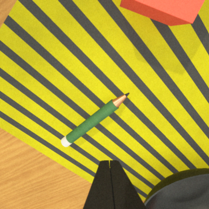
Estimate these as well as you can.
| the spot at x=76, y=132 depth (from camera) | 16 centimetres |
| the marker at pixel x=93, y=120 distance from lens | 15 centimetres |
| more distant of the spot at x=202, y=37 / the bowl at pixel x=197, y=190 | the bowl at pixel x=197, y=190 |
